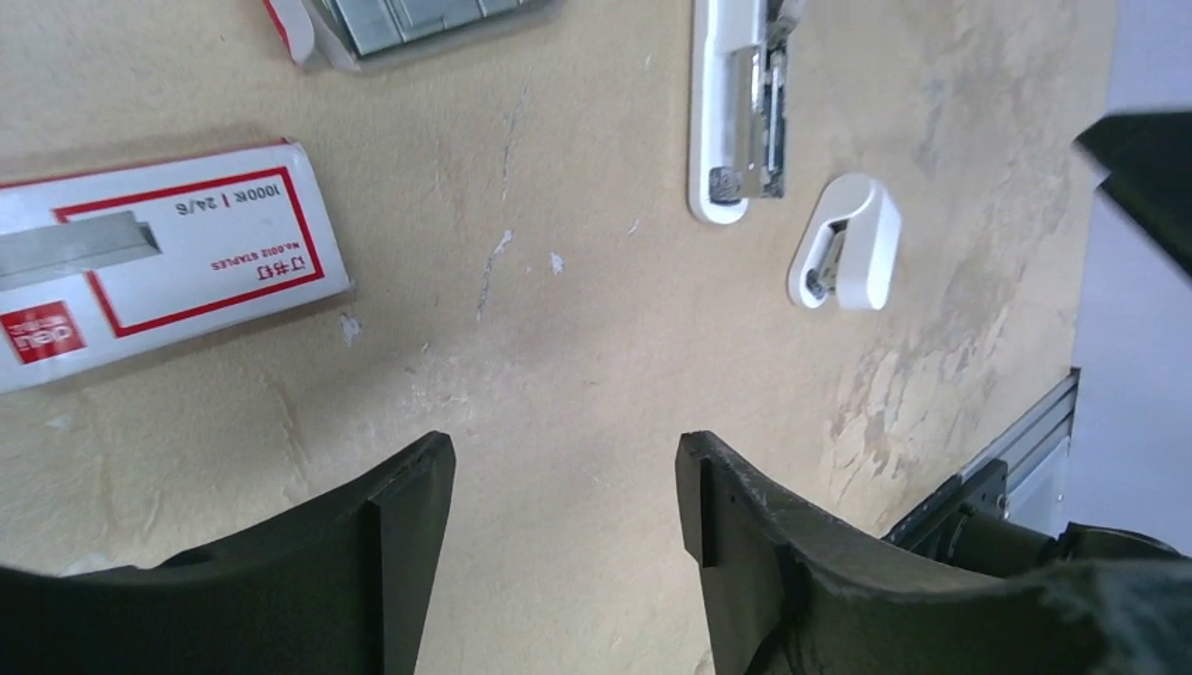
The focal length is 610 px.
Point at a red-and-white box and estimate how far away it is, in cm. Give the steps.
Location: (159, 252)
Edges: (137, 166), (175, 340)
Apparent span = √((175 − 137)² + (340 − 166)²) = 178 px
True span ≈ 3.6 cm
Depth = focal length × true span ÷ apparent span = 610 × 3.6 ÷ 178 = 12.3 cm
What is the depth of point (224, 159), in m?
0.130
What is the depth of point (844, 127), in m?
0.300
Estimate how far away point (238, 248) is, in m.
0.134
